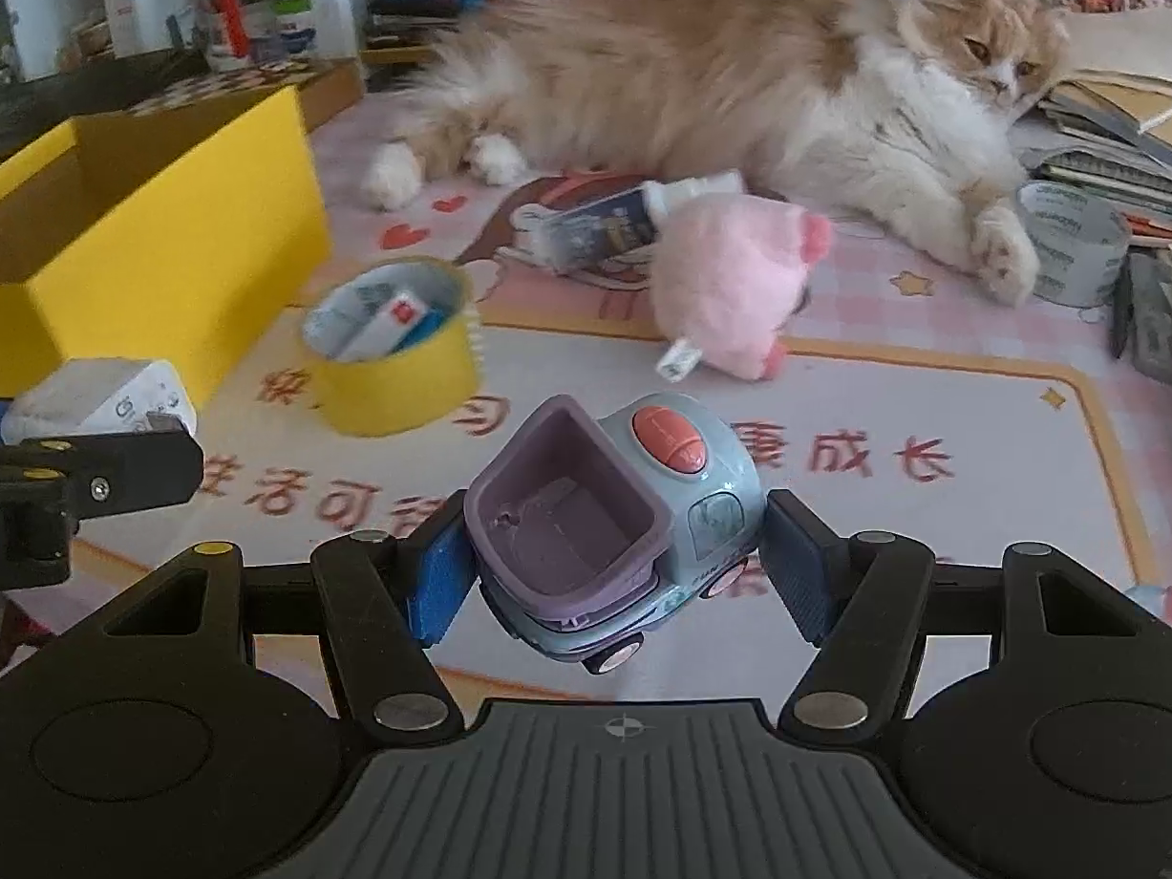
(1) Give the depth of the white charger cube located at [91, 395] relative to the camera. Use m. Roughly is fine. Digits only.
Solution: 0.15
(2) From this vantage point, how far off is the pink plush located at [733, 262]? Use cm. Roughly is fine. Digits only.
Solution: 29
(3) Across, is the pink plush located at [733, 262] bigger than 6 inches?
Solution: no
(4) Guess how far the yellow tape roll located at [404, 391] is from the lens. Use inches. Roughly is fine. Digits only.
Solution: 12
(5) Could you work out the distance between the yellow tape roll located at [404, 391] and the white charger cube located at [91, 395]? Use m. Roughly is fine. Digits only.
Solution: 0.15
